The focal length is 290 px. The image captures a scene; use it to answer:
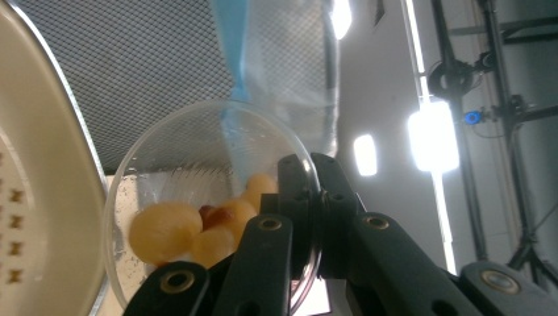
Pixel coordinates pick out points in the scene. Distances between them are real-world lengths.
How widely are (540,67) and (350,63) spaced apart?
49.21 inches

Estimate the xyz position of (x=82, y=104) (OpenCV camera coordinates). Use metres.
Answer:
(-0.148, -0.040, 0.215)

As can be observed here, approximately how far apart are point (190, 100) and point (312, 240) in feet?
0.544

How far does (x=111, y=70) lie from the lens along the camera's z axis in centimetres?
20.5

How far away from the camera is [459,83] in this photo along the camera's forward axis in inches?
55.49

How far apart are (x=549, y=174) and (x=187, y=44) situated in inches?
70.03

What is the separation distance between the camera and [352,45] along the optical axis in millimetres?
2319

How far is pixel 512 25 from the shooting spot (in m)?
1.293

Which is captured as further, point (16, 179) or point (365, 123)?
point (365, 123)

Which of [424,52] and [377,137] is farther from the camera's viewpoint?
[377,137]

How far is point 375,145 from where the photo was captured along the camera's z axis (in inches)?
85.81

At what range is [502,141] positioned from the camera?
3.997ft

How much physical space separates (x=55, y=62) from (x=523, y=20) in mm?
1780

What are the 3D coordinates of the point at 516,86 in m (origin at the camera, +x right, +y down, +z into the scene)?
(1.137, -0.342, 1.355)

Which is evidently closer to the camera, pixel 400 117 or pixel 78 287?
pixel 78 287

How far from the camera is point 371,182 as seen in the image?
90.53 inches

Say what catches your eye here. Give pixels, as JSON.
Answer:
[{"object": "clear cup", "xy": [198, 198]}]

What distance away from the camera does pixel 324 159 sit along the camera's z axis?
4.28 inches
